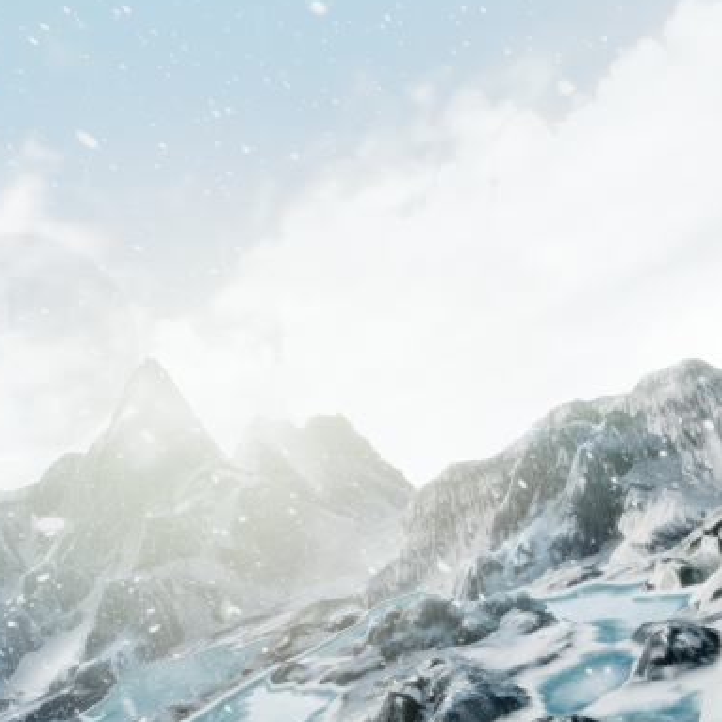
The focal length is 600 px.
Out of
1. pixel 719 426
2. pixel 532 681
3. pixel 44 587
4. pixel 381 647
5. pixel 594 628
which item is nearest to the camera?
pixel 532 681

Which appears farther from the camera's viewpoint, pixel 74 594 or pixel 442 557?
pixel 74 594

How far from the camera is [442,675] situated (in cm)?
1273

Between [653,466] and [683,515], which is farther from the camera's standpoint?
[653,466]

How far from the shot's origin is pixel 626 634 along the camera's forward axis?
1378 cm

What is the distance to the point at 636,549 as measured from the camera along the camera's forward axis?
20.2 meters

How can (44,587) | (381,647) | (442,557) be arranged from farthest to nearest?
(44,587) > (442,557) > (381,647)

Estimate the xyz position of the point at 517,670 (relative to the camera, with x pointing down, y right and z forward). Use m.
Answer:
(6.46, 3.15, 12.70)

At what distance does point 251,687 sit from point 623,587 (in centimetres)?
1258

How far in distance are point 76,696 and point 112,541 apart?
113 feet

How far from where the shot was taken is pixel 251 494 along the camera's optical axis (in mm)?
54791

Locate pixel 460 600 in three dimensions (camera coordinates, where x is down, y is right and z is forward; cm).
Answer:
(898, 355, 2255)

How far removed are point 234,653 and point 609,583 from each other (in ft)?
65.8

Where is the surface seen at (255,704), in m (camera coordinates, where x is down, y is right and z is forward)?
(11.03, -3.44, 18.75)

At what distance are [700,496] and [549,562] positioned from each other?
555 cm

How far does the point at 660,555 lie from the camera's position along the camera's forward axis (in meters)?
19.4

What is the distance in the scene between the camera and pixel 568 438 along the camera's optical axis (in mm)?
27828

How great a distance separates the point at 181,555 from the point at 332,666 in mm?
35155

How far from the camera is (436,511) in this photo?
107ft

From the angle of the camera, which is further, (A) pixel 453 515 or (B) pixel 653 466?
(A) pixel 453 515

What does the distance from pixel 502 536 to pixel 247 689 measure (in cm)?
1211

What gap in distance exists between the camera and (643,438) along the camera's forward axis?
26.3 metres

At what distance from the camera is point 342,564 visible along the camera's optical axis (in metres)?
50.4
